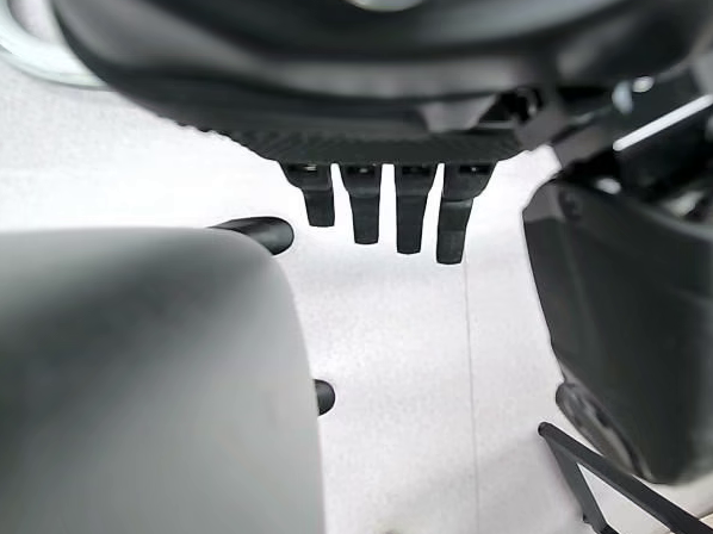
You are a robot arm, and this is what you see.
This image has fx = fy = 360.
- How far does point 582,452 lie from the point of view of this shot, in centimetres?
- Looks like 58.8 cm.
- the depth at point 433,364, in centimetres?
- Roughly 63.6 cm.
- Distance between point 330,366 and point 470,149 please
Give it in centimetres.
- Just about 54.7 cm.
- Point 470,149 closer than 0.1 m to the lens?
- yes
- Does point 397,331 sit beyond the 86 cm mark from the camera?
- no
